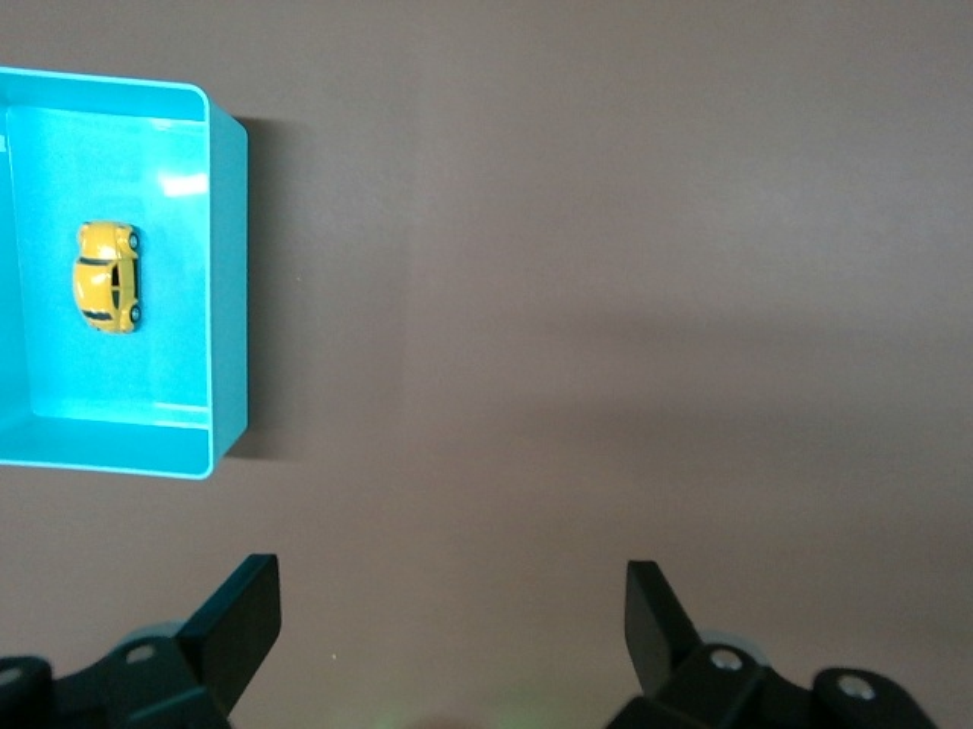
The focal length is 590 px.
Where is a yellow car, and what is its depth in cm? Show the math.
Pixel: (107, 266)
Edge pixels: (105, 222), (107, 331)
Span in pixels = √((107 - 105)² + (331 - 222)²) = 109 px
Real span ≈ 10.2 cm
Depth = focal length · real span / span in pixels = 590 · 10.2 / 109 = 55.2 cm
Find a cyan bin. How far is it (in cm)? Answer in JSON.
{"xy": [146, 155], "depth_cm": 54.7}
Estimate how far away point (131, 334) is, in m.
0.58
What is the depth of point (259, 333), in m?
0.58
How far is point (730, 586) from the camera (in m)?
0.65
